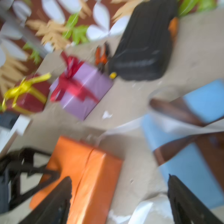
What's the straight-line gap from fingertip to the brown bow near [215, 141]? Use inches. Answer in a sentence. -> The brown bow near [215, 141] lies roughly 5.1in from the fingertips.
